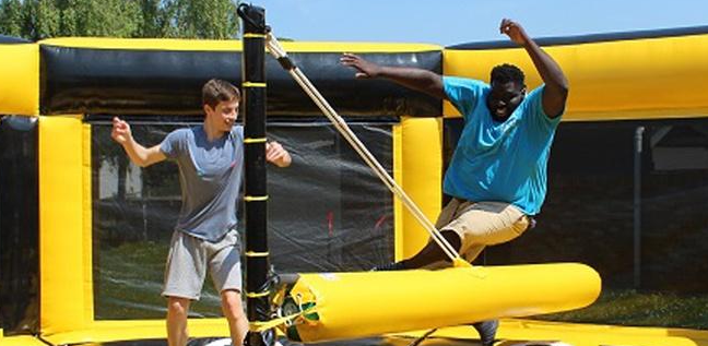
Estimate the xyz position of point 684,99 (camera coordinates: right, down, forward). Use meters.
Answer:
(1.55, -0.34, 5.07)

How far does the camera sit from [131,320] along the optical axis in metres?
5.47

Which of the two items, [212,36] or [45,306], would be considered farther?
[212,36]

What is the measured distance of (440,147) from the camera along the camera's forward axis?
5.57 m

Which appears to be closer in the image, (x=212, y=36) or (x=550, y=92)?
(x=550, y=92)

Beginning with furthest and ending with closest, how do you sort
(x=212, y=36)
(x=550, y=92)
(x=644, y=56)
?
1. (x=212, y=36)
2. (x=644, y=56)
3. (x=550, y=92)

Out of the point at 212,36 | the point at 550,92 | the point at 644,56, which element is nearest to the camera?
the point at 550,92

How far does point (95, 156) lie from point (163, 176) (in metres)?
0.36

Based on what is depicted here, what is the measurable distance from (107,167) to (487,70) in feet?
6.39

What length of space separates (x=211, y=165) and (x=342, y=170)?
55.2 inches

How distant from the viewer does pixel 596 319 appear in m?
5.35

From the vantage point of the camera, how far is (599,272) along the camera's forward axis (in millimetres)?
5350

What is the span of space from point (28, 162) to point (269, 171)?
1145mm

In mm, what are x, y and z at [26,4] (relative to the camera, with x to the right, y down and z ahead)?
(-6118, -3149, 20953)

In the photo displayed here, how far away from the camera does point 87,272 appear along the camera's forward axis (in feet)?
17.7

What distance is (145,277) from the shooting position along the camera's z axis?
5505 mm

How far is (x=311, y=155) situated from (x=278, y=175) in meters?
0.20

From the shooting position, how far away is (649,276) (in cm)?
525

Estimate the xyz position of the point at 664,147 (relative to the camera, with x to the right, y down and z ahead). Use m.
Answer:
(1.49, -0.12, 5.18)

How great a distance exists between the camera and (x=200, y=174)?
4.29m

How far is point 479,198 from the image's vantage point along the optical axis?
446 centimetres

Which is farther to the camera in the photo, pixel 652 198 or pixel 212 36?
pixel 212 36

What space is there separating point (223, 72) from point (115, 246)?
101cm
